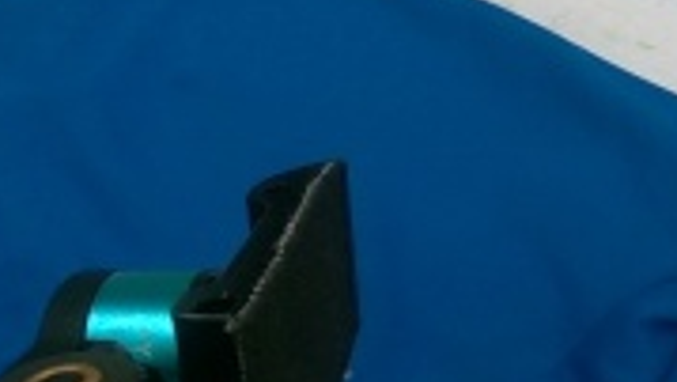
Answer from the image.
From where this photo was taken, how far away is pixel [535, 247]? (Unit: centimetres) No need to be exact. 20 cm
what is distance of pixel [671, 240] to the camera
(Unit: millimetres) 192 mm
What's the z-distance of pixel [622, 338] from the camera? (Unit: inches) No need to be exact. 7 in
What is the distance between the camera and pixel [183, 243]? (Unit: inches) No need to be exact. 9 in
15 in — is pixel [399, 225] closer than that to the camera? Yes
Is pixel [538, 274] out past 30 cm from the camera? No
